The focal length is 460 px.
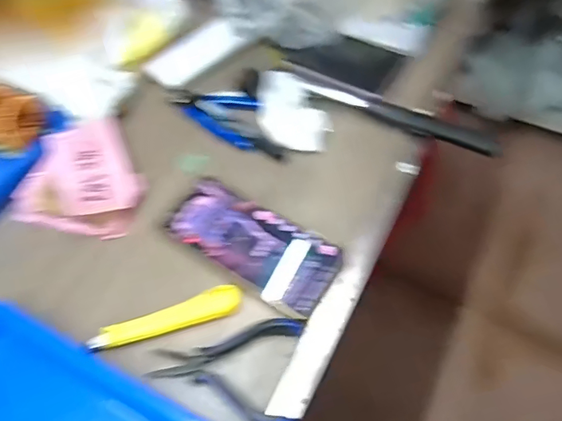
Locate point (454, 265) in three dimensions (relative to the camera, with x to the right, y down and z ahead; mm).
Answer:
(416, 139, 1126)

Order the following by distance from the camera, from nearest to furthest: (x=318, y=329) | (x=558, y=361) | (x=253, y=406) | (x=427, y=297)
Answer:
(x=253, y=406) → (x=318, y=329) → (x=558, y=361) → (x=427, y=297)

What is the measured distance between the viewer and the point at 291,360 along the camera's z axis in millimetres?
352

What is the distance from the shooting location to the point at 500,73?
1.321 meters

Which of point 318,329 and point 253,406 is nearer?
point 253,406

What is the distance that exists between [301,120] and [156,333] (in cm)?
25.5

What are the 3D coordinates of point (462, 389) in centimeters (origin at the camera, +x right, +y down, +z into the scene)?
(39.3, 39.5, 99.8)

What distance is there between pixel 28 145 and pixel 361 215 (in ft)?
1.100

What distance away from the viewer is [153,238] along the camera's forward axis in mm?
418

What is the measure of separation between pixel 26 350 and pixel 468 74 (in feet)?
4.366

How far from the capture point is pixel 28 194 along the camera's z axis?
435 mm

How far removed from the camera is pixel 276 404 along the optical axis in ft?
1.098

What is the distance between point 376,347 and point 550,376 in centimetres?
35.3

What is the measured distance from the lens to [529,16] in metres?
1.233

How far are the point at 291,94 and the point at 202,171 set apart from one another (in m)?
0.122

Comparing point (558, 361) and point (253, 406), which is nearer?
point (253, 406)

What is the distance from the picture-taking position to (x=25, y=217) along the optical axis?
0.423 meters

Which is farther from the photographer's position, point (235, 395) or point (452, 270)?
point (452, 270)

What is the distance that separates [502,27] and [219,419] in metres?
1.283

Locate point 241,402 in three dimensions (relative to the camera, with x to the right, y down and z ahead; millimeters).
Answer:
(-31, 147, 337)

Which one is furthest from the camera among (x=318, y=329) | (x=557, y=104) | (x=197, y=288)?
(x=557, y=104)

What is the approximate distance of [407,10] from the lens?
54.7cm

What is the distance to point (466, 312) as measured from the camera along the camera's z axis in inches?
41.97
